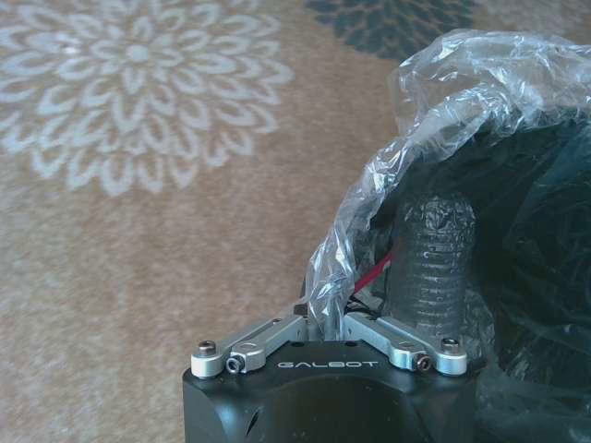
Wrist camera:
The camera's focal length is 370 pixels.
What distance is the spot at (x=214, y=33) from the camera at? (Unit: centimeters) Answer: 55.9 centimeters
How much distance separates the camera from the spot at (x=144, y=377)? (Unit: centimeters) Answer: 40.8 centimeters
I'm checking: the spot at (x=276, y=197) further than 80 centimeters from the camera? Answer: no
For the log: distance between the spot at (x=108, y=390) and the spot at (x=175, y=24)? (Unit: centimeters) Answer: 51.3 centimeters
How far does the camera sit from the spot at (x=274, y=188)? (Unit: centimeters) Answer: 50.8 centimeters
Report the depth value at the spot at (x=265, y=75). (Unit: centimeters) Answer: 55.8 centimeters
